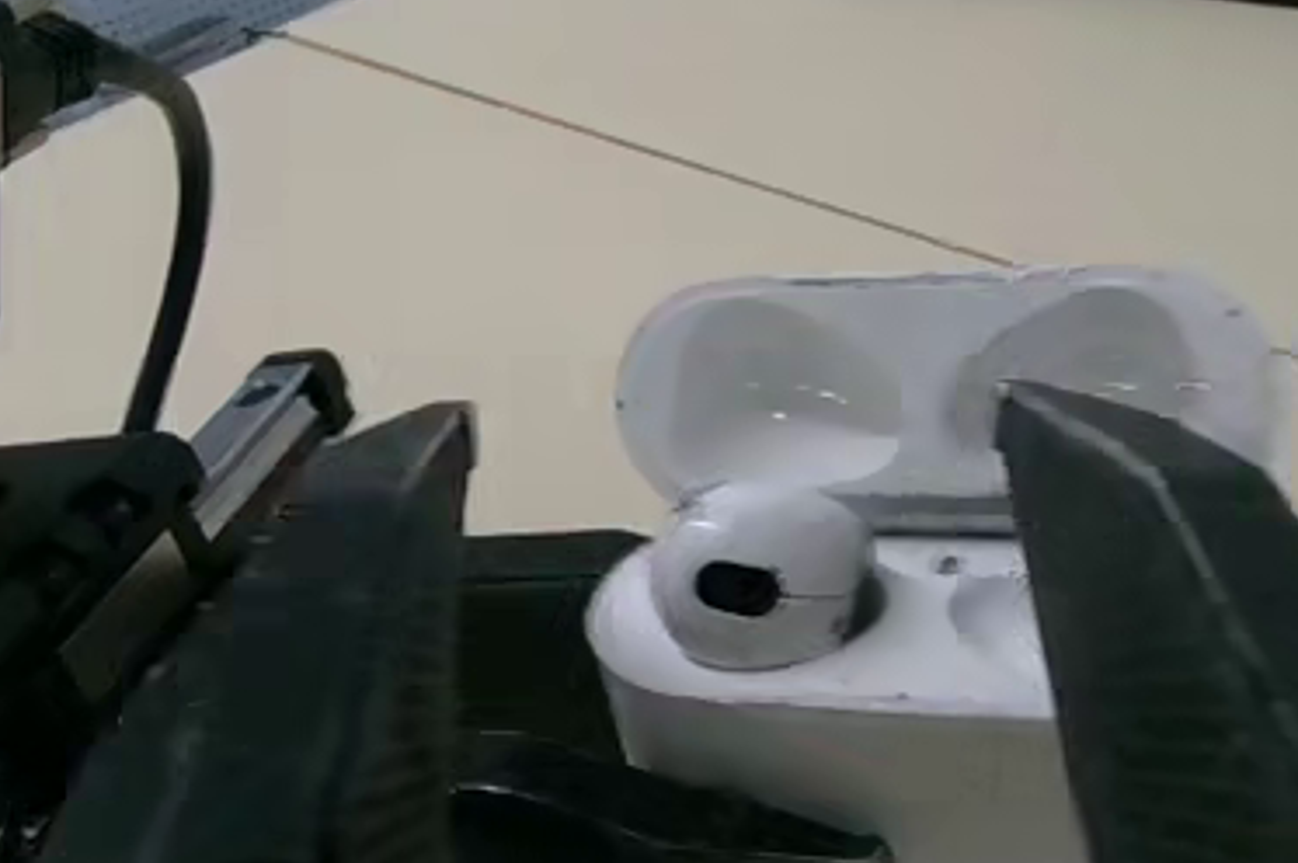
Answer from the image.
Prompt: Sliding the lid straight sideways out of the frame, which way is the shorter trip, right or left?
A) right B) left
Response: A)

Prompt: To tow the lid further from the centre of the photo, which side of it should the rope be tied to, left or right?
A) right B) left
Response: A)

